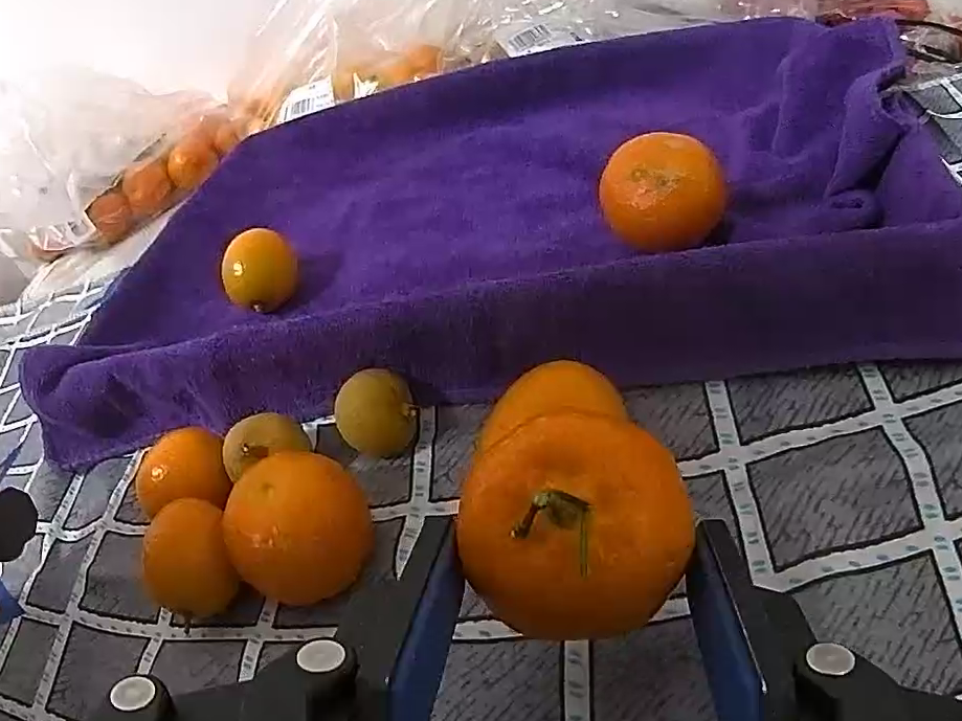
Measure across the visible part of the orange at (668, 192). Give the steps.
True span ≈ 4.1 cm
Endpoints: (599, 192), (726, 192)
Span in the image = 726 - 599 = 127 px
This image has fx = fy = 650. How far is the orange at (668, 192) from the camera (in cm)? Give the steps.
Depth = focal length · true span / span in the image = 650 · 4.1 / 127 = 21.0 cm
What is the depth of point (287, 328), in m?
0.18
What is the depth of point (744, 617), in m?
0.09
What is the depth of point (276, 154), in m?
0.33
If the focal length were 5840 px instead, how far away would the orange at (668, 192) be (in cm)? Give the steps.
Depth = focal length · true span / span in the image = 5840 · 4.1 / 127 = 188.5 cm
